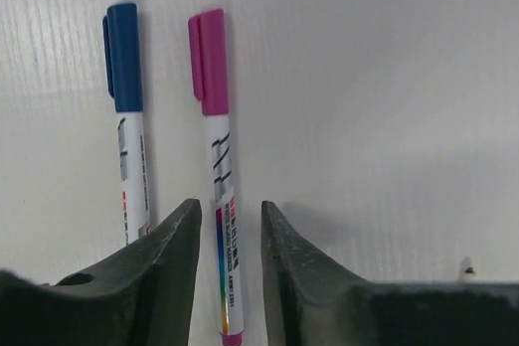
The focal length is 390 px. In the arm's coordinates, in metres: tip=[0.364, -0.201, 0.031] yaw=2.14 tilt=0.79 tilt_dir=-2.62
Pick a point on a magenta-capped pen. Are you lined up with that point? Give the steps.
Magenta-capped pen: pixel (206, 28)
Spot straight below the gripper: (248, 203)
Gap right in the image ≈ -0.016 m
Gap up in the image ≈ 0.071 m
Image right, in the arm's axes = (cos(yaw), sin(yaw)) = (cos(2.14), sin(2.14)) = (-0.539, 0.842)
Image up, in the arm's axes = (-sin(yaw), cos(yaw)) = (-0.842, -0.539)
Move = gap right × image right + gap up × image up = -0.016 × (-0.539, 0.842) + 0.071 × (-0.842, -0.539) = (-0.051, -0.052) m
Goal = tip + move = (0.364, -0.201) + (-0.051, -0.052) = (0.313, -0.253) m
Distance to move = √((-0.051)² + (-0.052)²) = 0.073 m
Lined up (within 0.02 m)? 0.073 ≥ 0.02, so no
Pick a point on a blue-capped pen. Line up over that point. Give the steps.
Blue-capped pen: pixel (120, 20)
Spot straight below the gripper: (248, 203)
Gap right in the image ≈ -0.049 m
Gap up in the image ≈ 0.074 m
Image right, in the arm's axes = (cos(yaw), sin(yaw)) = (cos(2.14), sin(2.14)) = (-0.539, 0.842)
Image up, in the arm's axes = (-sin(yaw), cos(yaw)) = (-0.842, -0.539)
Move = gap right × image right + gap up × image up = -0.049 × (-0.539, 0.842) + 0.074 × (-0.842, -0.539) = (-0.036, -0.081) m
Goal = tip + move = (0.364, -0.201) + (-0.036, -0.081) = (0.328, -0.282) m
Distance to move = √((-0.036)² + (-0.081)²) = 0.089 m
Lined up before moving (within 0.02 m)? 0.089 ≥ 0.02, so no
